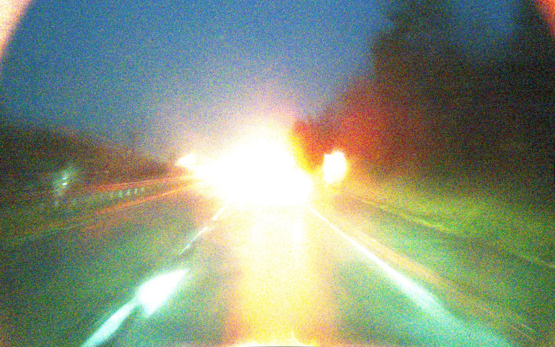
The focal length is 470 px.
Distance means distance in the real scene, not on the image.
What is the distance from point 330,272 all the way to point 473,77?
15509 millimetres

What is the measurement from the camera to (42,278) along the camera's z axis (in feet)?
21.3

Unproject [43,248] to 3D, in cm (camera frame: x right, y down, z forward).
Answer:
(-460, 143, 898)

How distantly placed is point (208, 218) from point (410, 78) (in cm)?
1511

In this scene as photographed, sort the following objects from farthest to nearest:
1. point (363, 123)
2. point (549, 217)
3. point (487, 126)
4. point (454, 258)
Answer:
point (363, 123), point (487, 126), point (549, 217), point (454, 258)

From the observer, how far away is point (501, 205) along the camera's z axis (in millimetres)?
12984

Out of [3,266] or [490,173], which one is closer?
[3,266]

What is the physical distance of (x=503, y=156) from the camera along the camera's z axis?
18.3 m

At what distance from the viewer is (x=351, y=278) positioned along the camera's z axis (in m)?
6.80

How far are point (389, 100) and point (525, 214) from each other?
2025 cm

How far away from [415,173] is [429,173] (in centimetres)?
234

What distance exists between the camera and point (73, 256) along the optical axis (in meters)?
8.00

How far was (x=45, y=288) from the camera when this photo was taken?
591 centimetres

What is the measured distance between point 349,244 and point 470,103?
1432cm

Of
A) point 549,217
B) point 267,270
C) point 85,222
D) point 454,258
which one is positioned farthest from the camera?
point 85,222

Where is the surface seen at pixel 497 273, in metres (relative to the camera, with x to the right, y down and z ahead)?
(3.03, 1.37, 6.57)

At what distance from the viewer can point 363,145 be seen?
130ft

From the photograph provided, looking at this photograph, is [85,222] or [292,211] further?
[292,211]

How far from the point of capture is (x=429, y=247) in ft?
28.2

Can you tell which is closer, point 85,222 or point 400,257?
point 400,257

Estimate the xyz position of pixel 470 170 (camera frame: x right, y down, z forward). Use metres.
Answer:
(7.56, 0.00, 18.69)

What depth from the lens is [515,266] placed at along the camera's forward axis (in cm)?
699

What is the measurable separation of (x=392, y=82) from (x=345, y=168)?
1288 cm
